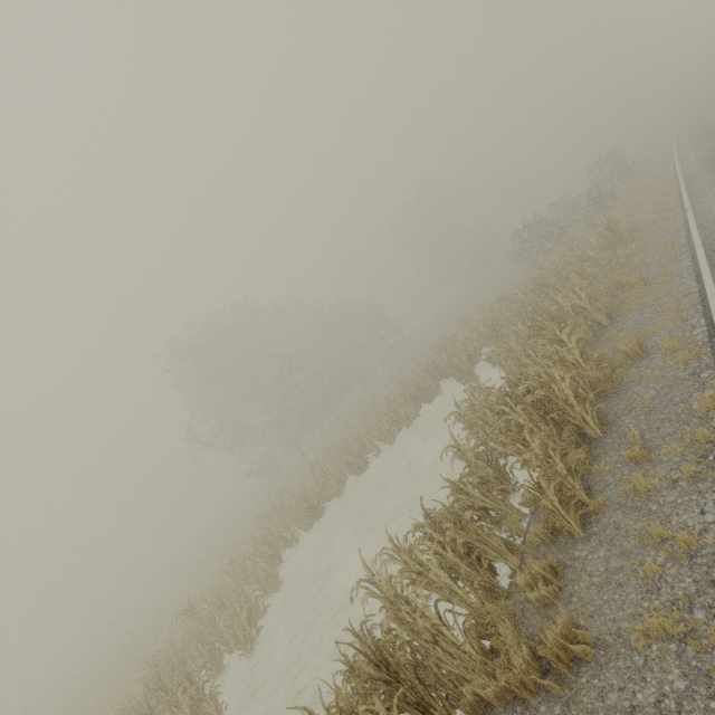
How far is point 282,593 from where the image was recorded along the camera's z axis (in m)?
13.8

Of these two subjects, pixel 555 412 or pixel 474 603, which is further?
pixel 555 412

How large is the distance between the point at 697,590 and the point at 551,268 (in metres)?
17.4

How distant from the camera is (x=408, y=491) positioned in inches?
549

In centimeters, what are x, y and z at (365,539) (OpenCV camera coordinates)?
(31, 670, 1320)

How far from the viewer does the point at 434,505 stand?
11.5m

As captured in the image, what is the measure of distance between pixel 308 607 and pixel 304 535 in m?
6.27

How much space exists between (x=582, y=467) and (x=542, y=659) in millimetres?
3291

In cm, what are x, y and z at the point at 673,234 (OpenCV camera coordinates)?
(1179, -461, 1335)

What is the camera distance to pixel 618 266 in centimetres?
1431

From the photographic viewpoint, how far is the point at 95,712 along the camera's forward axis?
16.2 meters

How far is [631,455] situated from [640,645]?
302cm

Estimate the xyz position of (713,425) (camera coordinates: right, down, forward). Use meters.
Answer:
(5.25, 1.00, 5.28)

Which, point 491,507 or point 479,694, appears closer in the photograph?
point 479,694

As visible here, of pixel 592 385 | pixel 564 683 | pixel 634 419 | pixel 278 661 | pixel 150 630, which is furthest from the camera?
pixel 150 630

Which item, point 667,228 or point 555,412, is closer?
point 555,412

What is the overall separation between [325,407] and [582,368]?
29.6m

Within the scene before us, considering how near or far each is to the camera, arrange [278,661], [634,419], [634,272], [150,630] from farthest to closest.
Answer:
1. [150,630]
2. [634,272]
3. [278,661]
4. [634,419]

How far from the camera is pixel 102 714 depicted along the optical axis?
16266mm

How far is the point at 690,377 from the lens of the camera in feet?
21.8

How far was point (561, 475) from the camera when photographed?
602 centimetres
